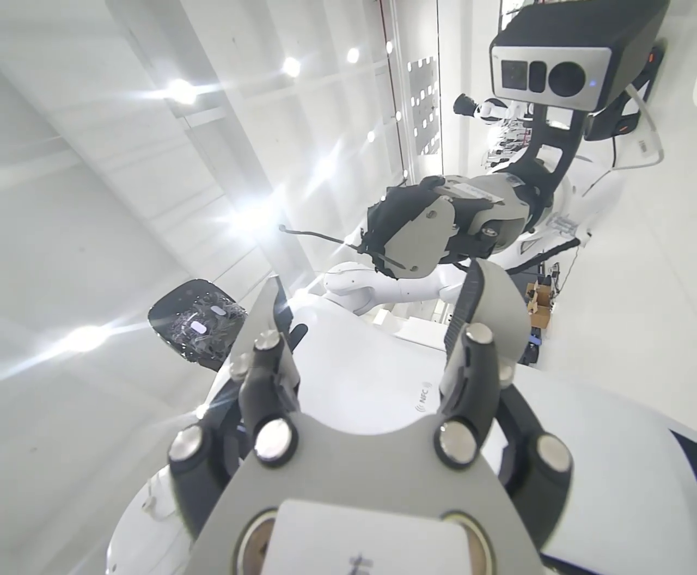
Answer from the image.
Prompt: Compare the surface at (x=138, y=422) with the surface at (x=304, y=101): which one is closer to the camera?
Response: The surface at (x=138, y=422).

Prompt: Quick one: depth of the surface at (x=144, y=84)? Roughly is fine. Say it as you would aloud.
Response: Three hundred forty-two centimetres.

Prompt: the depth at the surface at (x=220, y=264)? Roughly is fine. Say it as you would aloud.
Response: Four hundred fifty-four centimetres.

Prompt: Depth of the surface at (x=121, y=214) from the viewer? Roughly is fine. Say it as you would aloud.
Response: Three hundred thirty-nine centimetres.

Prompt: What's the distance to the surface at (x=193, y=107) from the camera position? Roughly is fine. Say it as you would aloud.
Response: Three hundred ninety-one centimetres.

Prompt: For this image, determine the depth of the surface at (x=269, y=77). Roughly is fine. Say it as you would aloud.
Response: Four hundred forty-five centimetres.

